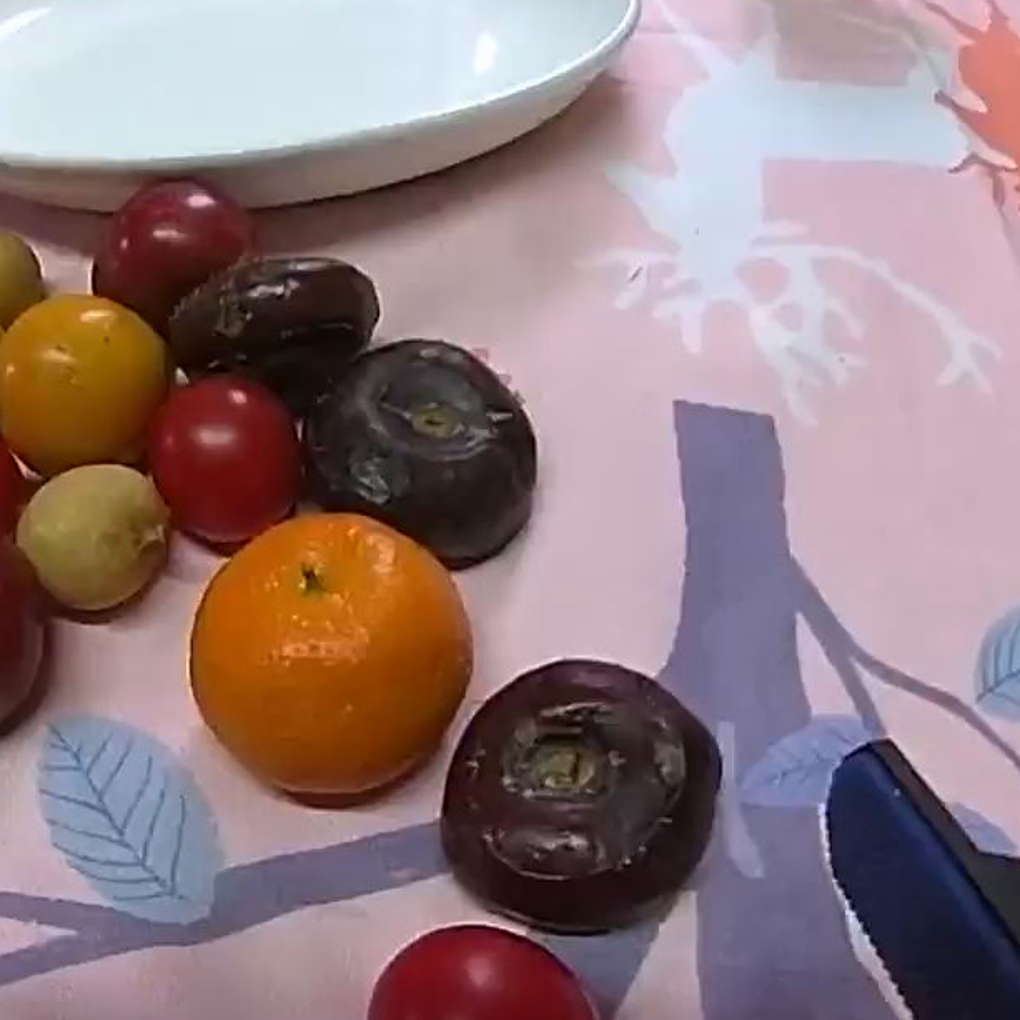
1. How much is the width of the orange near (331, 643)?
4.3 cm
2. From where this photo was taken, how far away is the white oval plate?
34.2 cm
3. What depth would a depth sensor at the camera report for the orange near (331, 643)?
14.7 cm
